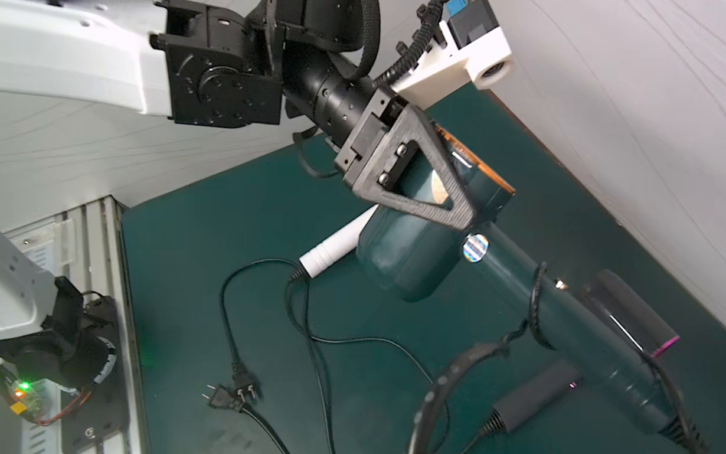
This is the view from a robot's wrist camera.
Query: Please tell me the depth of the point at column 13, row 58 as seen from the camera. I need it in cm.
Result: about 27.3 cm
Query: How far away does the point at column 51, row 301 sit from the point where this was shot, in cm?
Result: about 46.0 cm
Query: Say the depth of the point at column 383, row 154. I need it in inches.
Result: about 10.1 in
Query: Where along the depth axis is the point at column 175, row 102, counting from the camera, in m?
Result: about 0.299 m
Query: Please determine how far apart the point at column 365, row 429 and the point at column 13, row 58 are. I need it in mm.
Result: about 442 mm
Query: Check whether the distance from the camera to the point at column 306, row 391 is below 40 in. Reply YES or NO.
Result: YES
